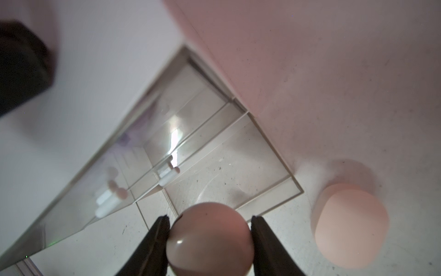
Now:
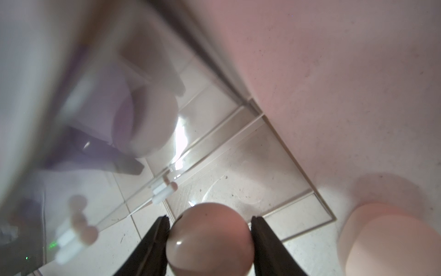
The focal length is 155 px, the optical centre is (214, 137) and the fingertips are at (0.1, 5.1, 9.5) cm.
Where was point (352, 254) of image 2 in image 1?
[320, 224]
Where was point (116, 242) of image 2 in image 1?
[118, 233]
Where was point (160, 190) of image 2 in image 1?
[166, 173]
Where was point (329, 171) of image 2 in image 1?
[303, 160]
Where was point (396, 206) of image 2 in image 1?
[354, 185]
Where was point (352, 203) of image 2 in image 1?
[322, 184]
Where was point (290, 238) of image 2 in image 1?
[269, 210]
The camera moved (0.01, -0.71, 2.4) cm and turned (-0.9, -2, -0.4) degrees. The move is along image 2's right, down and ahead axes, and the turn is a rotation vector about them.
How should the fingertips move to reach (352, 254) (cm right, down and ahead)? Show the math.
Match in image 1: (320, 224)
Lens distortion: small
With the camera's turn undone = (320, 224) rotated by (0.9, 2, 0.4) degrees = (327, 224)
Parallax in y = 224 − 254 = -30 px
Pixels from centre = 224 − 137 = 87 px
Depth = (focal length × move down − pixels from centre × move ahead) ÷ parallax = (155 × (-0.71) − 87 × 2.4) ÷ (-30) = (-110.05 − 208.8) ÷ (-30) = -318.85 ÷ (-30) = 10.6 cm
Right of the camera ≈ 9.5 cm
Down from the camera ≈ 7.4 cm
Offset = (right, down, depth) − fingertips = (9.5, 7.4, 10.6) − (0.1, 5.1, 9.5) = (9.4, 2.3, 1.1) cm
Between the fingers? no
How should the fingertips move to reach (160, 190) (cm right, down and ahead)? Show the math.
Match in image 1: (166, 173)
Lens distortion: small
With the camera's turn undone = (166, 173) rotated by (0.9, 2, 0.4) degrees = (172, 170)
Parallax in y = 170 − 190 = -20 px
Pixels from centre = 170 − 137 = 33 px
Depth = (focal length × move down − pixels from centre × move ahead) ÷ parallax = (155 × (-0.71) − 33 × 2.4) ÷ (-20) = (-110.05 − 79.2) ÷ (-20) = -189.25 ÷ (-20) = 9.5 cm
Right of the camera ≈ -3.3 cm
Down from the camera ≈ 3.0 cm
Offset = (right, down, depth) − fingertips = (-3.3, 3.0, 9.5) − (0.1, 5.1, 9.5) = (-3.4, -2.1, 0.0) cm
Between the fingers? no
